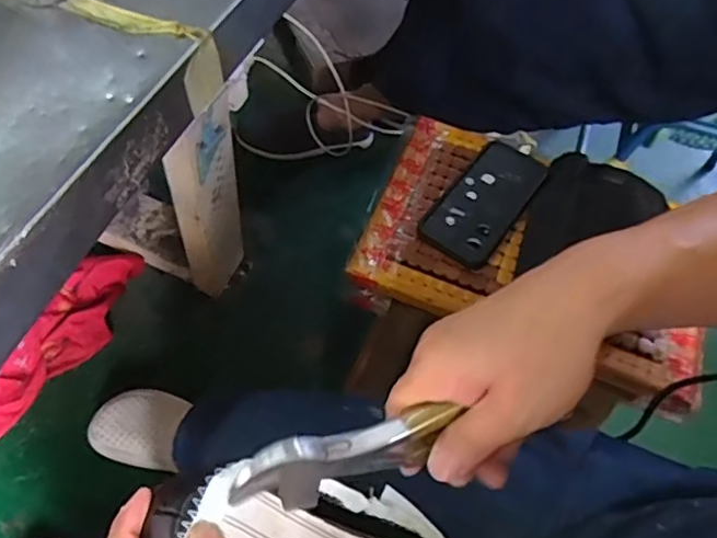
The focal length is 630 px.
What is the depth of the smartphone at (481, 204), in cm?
69.0
